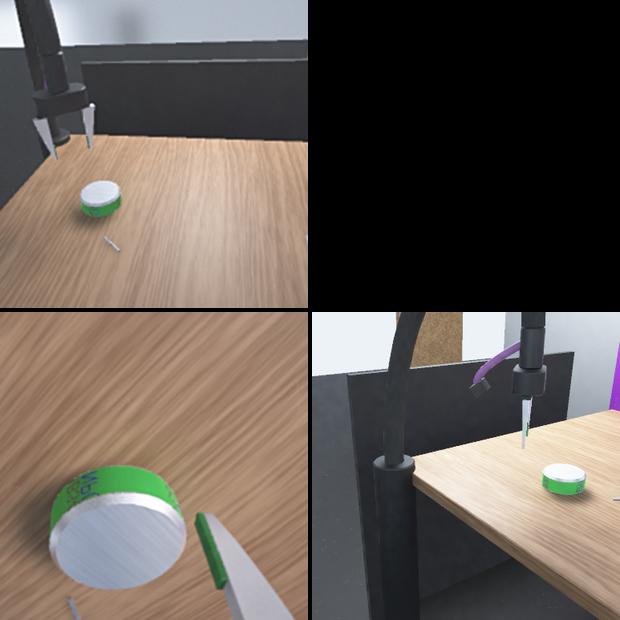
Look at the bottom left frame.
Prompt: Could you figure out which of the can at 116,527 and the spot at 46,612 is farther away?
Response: The spot at 46,612 sits farther back.

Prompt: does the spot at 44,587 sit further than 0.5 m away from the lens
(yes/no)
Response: No.

